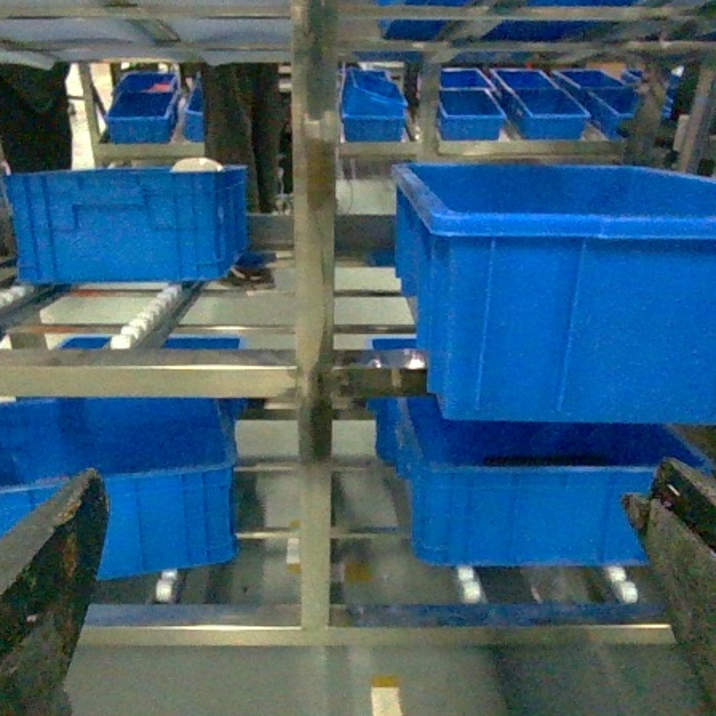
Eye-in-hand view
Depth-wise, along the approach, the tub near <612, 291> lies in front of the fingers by 36.8 centimeters.
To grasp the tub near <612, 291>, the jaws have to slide right.
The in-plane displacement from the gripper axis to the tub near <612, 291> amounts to 21.1 centimeters right and 14.3 centimeters down.
